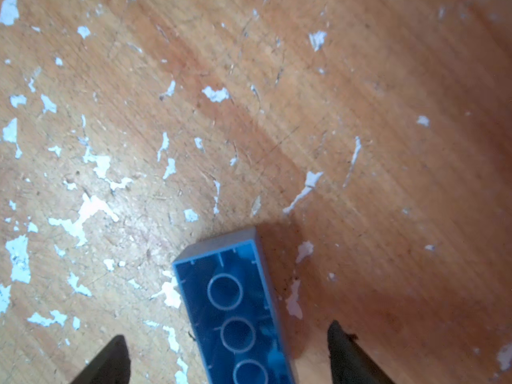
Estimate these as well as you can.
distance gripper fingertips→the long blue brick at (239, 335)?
0.2 inches

